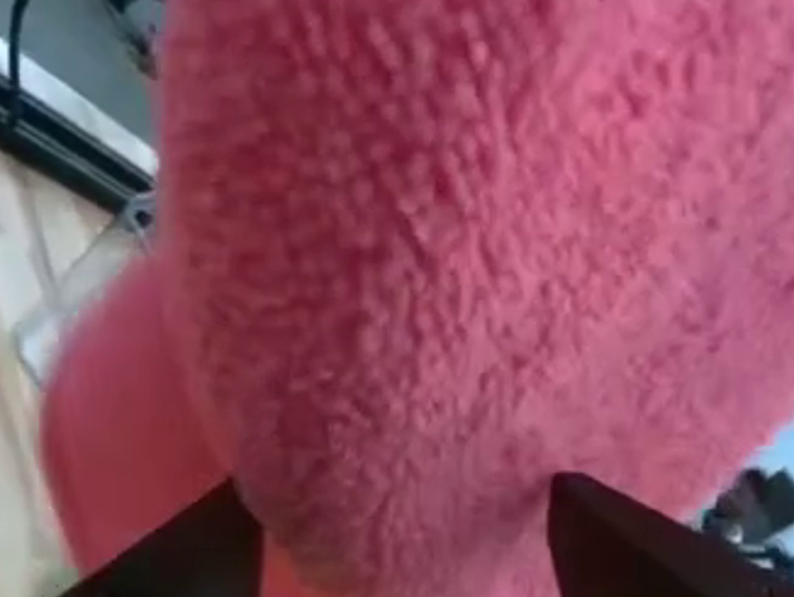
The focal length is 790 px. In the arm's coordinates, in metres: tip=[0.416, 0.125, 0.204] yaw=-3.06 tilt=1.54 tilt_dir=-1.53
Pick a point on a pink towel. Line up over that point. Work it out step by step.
Pink towel: at (580, 157)
Going straight down, the gripper lands at: (420, 502)
Offset right in the picture ≈ -0.026 m, after correcting for the viewing angle (in raw pixels, the point is right of the landing spot)
Offset up in the picture ≈ -0.005 m, after correcting for the viewing angle (in raw pixels, the point is above the landing spot)
Picture right, in the arm's axes = (cos(yaw), sin(yaw)) = (cos(-3.06), sin(-3.06)) = (-0.997, -0.082)
Picture up, in the arm's axes = (-sin(yaw), cos(yaw)) = (0.082, -0.997)
Move = offset right × picture right + offset up × picture up = -0.026 × (-0.997, -0.082) + (-0.005) × (0.082, -0.997) = (0.026, 0.007) m
New position = tip + move = (0.416, 0.125) + (0.026, 0.007) = (0.442, 0.132) m
Distance to move = √(0.026² + 0.007²) = 0.027 m
Lined up before moving (within 0.02 m)? 0.027 ≥ 0.02, so no
